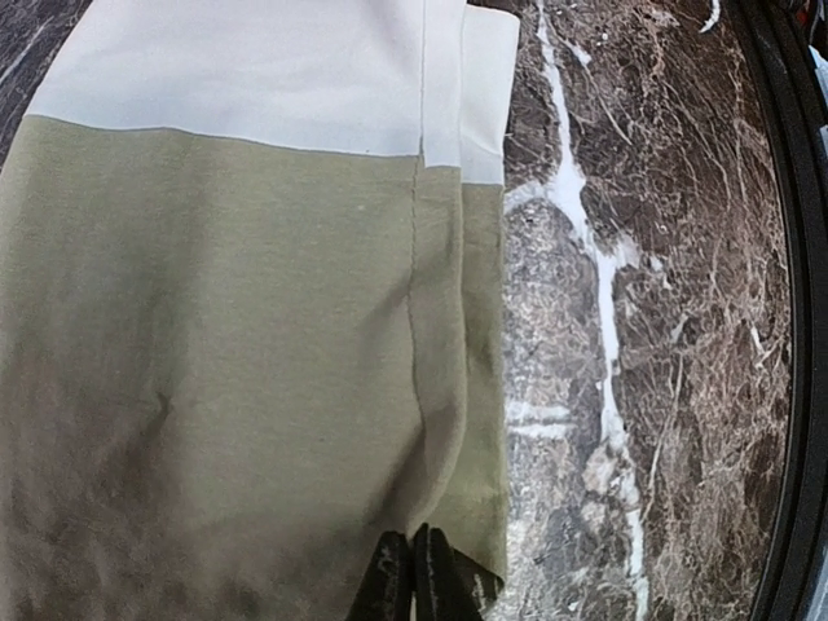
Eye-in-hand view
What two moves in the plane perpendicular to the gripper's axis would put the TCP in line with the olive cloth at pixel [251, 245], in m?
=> left: 0.041 m, up: 0.059 m
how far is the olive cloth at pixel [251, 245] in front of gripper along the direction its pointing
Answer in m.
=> 0.042 m
